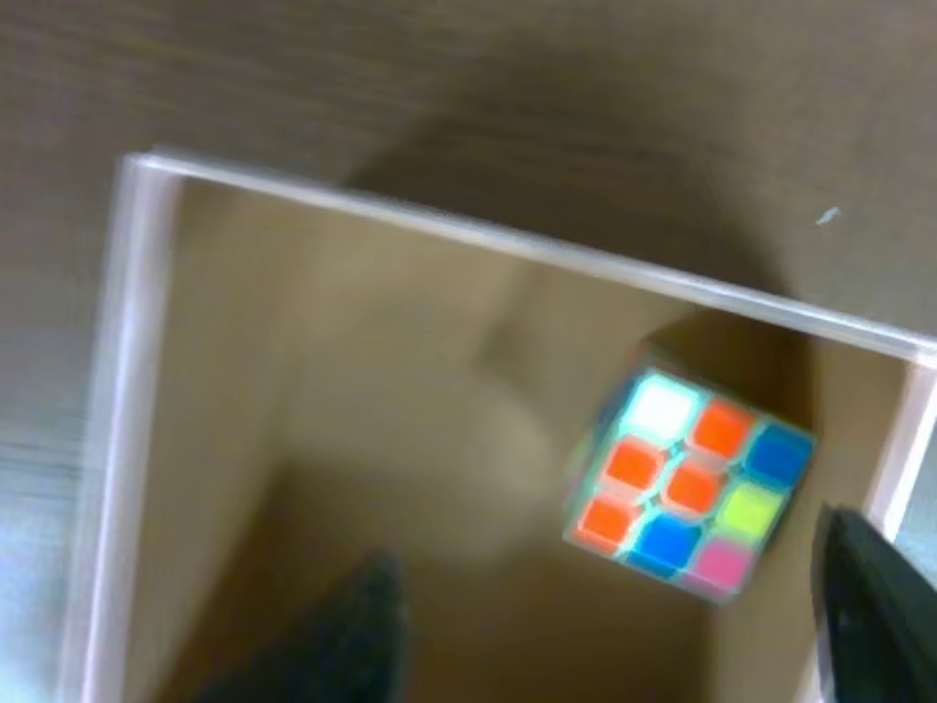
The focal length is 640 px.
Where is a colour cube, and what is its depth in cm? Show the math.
Pixel: (693, 459)
Edges: (642, 568), (725, 394)
Span in pixels = sqrt((725 - 642)**2 + (568 - 394)**2) = 193 px
Real span ~ 6.2 cm
Distance = focal length * real span / span in pixels = 640 * 6.2 / 193 = 20.6 cm
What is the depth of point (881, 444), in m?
0.246
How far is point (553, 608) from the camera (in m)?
0.262
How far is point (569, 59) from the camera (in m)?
0.229
